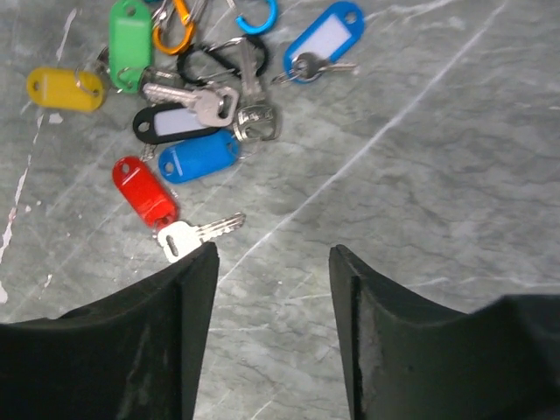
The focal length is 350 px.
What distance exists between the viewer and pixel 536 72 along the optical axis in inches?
6.75

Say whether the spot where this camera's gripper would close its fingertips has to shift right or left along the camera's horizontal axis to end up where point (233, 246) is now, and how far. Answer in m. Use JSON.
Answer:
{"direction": "left", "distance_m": 0.028}

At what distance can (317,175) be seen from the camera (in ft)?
0.627

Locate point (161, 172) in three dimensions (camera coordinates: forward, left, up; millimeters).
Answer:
(200, 73, 20)

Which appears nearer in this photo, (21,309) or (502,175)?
(502,175)

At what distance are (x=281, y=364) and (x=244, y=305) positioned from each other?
0.140 ft

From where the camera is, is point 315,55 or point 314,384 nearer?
point 315,55

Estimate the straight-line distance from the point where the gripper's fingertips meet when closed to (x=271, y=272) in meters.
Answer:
0.057

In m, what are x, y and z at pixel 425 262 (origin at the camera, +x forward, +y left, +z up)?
(0.191, -0.077, -0.031)

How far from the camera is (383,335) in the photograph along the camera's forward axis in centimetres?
7.0

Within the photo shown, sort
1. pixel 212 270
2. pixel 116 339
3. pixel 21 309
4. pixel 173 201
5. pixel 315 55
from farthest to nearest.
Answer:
pixel 21 309
pixel 173 201
pixel 315 55
pixel 212 270
pixel 116 339

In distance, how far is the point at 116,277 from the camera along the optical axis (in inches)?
8.44

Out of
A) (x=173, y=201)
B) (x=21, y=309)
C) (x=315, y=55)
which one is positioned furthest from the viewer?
(x=21, y=309)

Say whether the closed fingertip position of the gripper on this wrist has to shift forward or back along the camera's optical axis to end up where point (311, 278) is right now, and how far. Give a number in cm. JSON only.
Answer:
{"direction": "forward", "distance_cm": 5.0}

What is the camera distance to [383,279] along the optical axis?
0.099m

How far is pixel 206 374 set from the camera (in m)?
0.216

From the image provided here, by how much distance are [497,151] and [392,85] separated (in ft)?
0.213

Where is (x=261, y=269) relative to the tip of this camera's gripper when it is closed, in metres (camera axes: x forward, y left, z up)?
(0.053, 0.012, -0.020)

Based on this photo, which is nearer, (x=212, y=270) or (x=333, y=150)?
(x=212, y=270)

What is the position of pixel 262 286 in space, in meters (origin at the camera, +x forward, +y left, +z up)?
(0.204, 0.014, -0.047)

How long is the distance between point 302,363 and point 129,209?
0.140 meters

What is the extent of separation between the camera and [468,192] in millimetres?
183

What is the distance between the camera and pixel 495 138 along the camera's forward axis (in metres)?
0.178

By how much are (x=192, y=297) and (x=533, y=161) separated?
7.09 inches

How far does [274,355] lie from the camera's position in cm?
20.9

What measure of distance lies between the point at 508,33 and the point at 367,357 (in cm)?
17.7

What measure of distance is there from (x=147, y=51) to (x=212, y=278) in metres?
0.133
